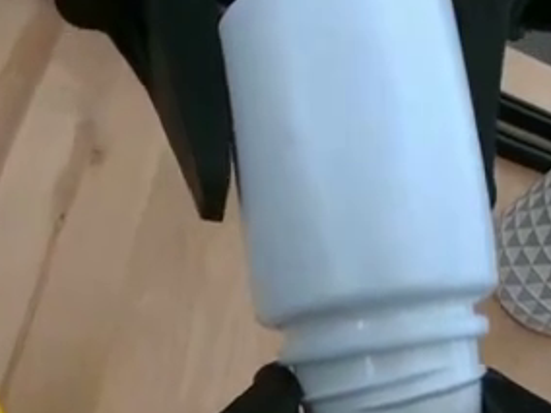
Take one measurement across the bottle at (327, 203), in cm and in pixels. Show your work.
Physical size ≈ 3.7 cm
Endpoints: (243, 215), (484, 181)
Size in pixels = √((484 - 243)² + (215 - 181)²) = 243 px
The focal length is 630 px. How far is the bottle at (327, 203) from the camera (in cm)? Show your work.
Depth = focal length · physical size / size in pixels = 630 · 3.7 / 243 = 9.6 cm
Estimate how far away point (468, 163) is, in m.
0.096
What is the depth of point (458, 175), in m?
0.093
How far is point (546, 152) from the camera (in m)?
0.641
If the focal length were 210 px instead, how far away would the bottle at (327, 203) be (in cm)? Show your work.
Depth = focal length · physical size / size in pixels = 210 · 3.7 / 243 = 3.2 cm
